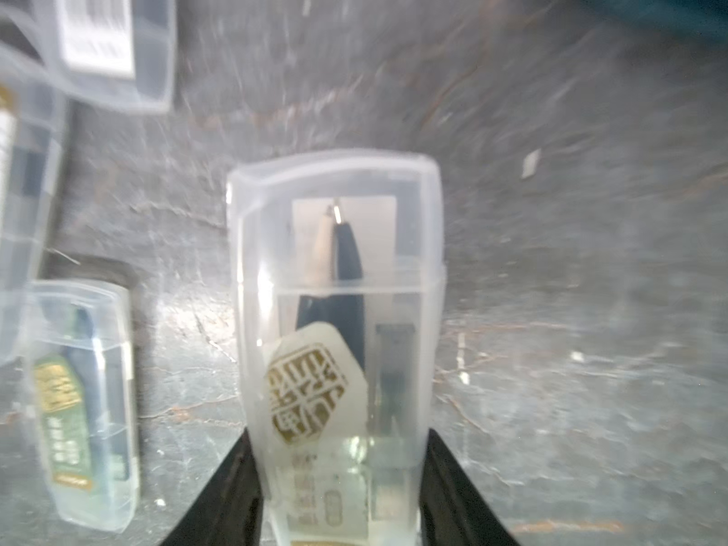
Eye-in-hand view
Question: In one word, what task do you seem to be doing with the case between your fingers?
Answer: Grasping

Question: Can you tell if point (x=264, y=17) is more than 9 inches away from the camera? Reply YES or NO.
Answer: NO

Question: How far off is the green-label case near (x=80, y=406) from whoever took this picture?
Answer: 5.3 inches

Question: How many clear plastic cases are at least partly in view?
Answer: Four cases

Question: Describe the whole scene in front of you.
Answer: A clear plastic case with a white and gold label is between the dark gripper fingers, above a worn grey surface with pale and rusty marks. More clear plastic cases lie along the left side, some cut off by the edge of the view. Part of a dark teal object shows at the top right.

